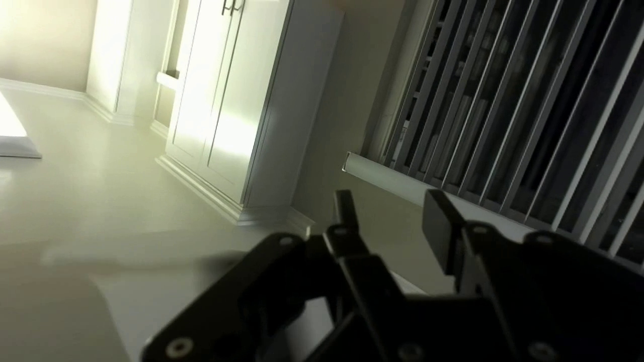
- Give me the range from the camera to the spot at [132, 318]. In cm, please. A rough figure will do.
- ~106 cm
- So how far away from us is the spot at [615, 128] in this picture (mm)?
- ~1164 mm
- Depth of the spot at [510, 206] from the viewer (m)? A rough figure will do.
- ~1.37 m
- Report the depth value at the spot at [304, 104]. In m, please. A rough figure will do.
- ~1.88 m
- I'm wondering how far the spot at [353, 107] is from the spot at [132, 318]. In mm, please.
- ~1264 mm
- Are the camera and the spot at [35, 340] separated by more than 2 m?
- nope
